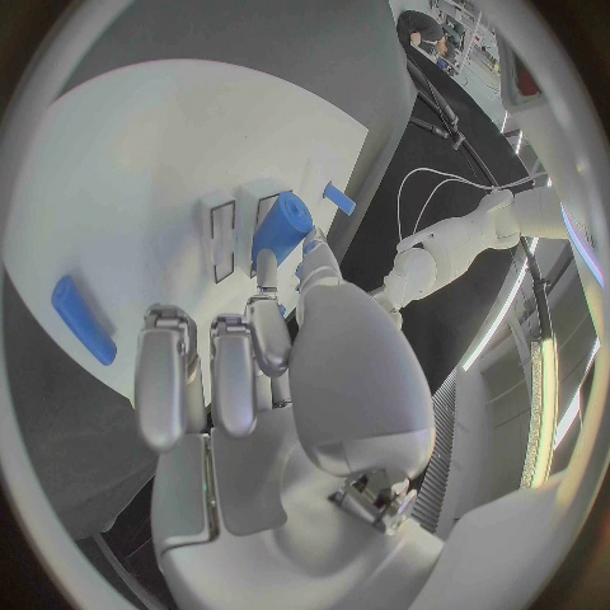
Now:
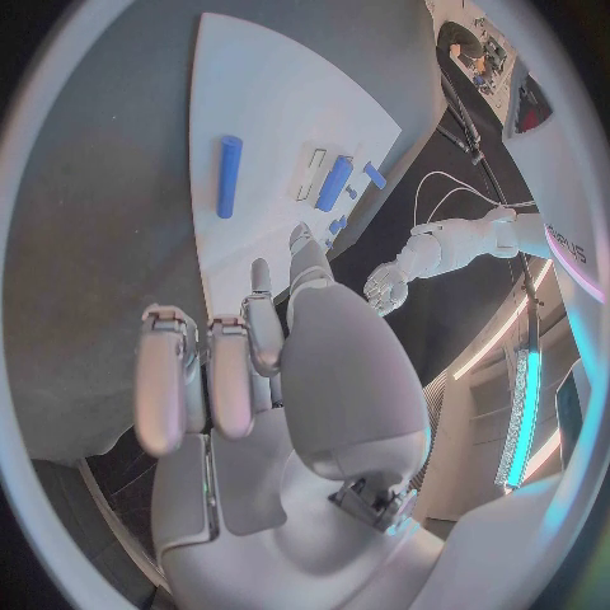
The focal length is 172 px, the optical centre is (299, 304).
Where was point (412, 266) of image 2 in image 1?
[404, 290]
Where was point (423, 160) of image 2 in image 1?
[400, 160]
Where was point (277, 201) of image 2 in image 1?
[191, 292]
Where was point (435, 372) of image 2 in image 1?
[443, 377]
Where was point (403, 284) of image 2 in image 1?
[395, 312]
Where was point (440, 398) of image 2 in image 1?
[453, 395]
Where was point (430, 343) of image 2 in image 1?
[434, 349]
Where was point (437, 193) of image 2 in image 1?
[422, 194]
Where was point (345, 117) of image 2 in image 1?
[262, 135]
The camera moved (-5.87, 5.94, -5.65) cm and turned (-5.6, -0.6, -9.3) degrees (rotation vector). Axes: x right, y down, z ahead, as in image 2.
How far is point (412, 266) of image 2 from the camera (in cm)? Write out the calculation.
In image 1: (404, 290)
Lens distortion: too large to triangulate
Depth by eye ≈ 36.2 cm
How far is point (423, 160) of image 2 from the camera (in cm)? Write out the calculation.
In image 1: (400, 160)
Lens distortion: too large to triangulate
Depth by eye ≈ 49.9 cm
